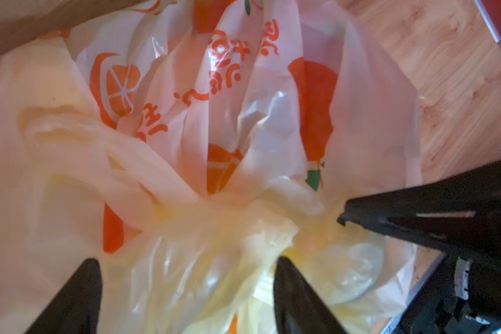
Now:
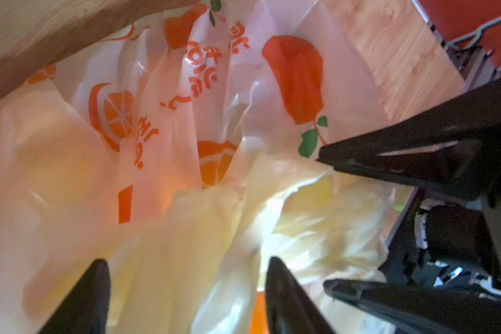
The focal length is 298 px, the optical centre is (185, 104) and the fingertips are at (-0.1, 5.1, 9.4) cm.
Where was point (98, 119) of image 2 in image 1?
[99, 90]
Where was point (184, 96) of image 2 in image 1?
[201, 93]
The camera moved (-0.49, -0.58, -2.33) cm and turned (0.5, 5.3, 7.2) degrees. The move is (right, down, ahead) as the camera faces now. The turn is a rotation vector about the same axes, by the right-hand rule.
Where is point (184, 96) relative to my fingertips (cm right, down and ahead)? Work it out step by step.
Match in image 1: (201, 93)
Lens distortion: small, but non-square pixels can throw off triangulation
Depth ≈ 17.5 cm
Right of the camera = (x − centre x) × depth / focal length = (184 − 185) × 17.5 / 298 = -0.1 cm
Down from the camera = (y − centre y) × depth / focal length = (96 − 104) × 17.5 / 298 = -0.5 cm
From the fingertips = (right, down, depth) − fingertips = (-0.1, -0.5, 17.5) − (-0.1, 5.1, 9.4) = (0.0, -5.6, 8.1) cm
If I closed now, would that point be between the fingertips? no
